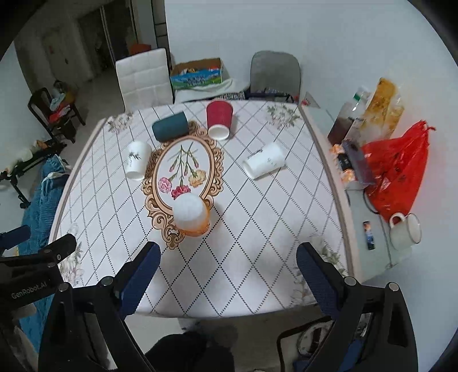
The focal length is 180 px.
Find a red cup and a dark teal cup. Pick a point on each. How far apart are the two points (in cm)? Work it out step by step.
Red cup: pixel (219, 119), depth ≈ 46.4 cm
Dark teal cup: pixel (170, 129), depth ≈ 46.7 cm
Difference across the image ≈ 14.3 cm
Depth difference = 46.7 - 46.4 = 0.3 cm
Total distance = sqrt(difference across the image^2 + depth difference^2) = sqrt(14.3^2 + 0.3^2) = 14.3 cm
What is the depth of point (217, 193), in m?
0.416
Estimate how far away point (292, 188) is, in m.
0.427
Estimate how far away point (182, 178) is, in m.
0.434
